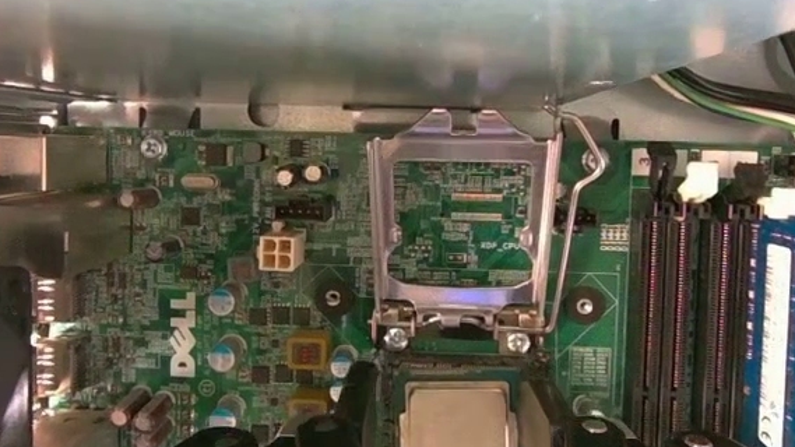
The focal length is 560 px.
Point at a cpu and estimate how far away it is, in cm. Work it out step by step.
Position in the image: (457, 433)
Opposite edges: (401, 435), (509, 435)
Apparent size = 509 - 401 = 108 px
Actual size: about 3.1 cm
Depth = focal length * actual size / apparent size = 560 * 3.1 / 108 = 16.1 cm
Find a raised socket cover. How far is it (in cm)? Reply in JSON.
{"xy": [460, 229], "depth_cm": 16.5}
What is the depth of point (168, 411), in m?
0.169
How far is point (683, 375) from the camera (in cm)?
16.0
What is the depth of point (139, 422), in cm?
15.9
